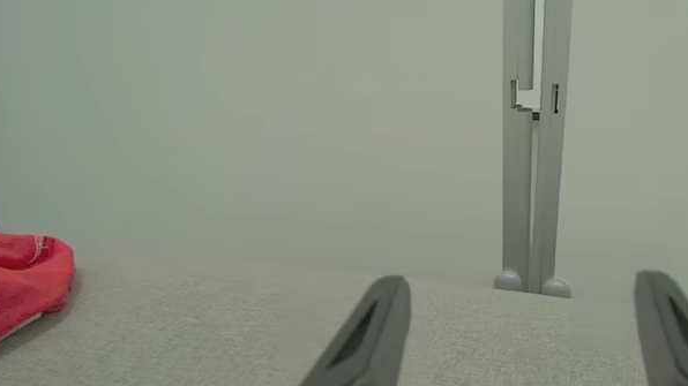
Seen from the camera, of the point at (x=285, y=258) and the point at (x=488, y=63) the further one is the point at (x=285, y=258).
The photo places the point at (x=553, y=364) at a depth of 14 in.
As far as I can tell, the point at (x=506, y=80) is 28 in from the camera.
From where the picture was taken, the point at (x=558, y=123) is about 27 in away.
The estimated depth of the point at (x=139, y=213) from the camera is 42 in.
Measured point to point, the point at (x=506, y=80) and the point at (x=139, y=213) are 26 in apart.
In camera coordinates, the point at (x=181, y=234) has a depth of 41 in.
